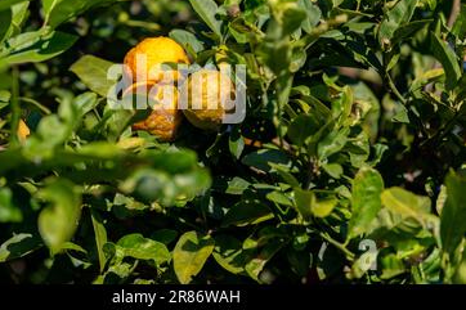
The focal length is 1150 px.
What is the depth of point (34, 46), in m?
1.038
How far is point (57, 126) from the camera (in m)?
0.860
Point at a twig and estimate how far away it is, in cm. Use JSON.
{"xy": [456, 4], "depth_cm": 144.1}
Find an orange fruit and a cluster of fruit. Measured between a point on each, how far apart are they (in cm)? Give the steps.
Orange fruit: pixel (153, 59), depth: about 113.6 cm
Cluster of fruit: pixel (173, 88), depth: about 112.6 cm
Gap across the image: about 3.4 cm
Depth gap = 113.6 - 112.6 = 1.0 cm
Straight-line distance = sqrt(gap across the image^2 + depth gap^2) = sqrt(3.4^2 + 1.0^2) = 3.5 cm
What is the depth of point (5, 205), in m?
0.864
